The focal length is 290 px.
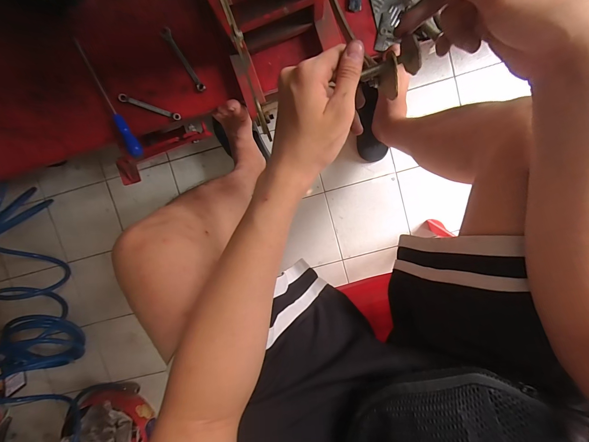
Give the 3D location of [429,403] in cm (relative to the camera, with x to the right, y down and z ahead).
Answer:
(12.5, 17.0, 27.0)

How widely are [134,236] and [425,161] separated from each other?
1.505 ft

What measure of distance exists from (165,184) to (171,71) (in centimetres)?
33.0

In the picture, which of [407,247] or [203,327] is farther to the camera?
[407,247]

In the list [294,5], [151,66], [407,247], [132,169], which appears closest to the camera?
[407,247]

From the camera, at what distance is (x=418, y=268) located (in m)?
0.403

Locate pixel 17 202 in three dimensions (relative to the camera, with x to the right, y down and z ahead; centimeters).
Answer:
(-70.5, -4.8, 73.8)

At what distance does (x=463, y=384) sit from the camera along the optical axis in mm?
268

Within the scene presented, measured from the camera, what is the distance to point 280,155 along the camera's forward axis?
25.6 cm

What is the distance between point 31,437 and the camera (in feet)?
2.806

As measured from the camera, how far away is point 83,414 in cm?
83.5

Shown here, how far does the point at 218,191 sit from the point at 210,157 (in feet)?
1.109

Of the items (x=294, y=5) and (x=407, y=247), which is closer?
(x=407, y=247)

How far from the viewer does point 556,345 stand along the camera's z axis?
26.2cm

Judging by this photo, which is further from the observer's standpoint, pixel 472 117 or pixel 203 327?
pixel 472 117

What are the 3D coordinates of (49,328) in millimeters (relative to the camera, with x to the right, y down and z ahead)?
(-654, 288, 773)

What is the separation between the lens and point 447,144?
1.382 ft

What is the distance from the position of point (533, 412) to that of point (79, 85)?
0.851 metres

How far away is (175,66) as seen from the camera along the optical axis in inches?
23.24

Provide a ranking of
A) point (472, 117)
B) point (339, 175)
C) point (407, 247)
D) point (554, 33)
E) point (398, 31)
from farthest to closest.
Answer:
point (339, 175) → point (407, 247) → point (472, 117) → point (398, 31) → point (554, 33)

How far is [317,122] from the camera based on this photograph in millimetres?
240

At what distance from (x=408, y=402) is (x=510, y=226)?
197mm

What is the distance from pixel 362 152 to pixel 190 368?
66.0 cm
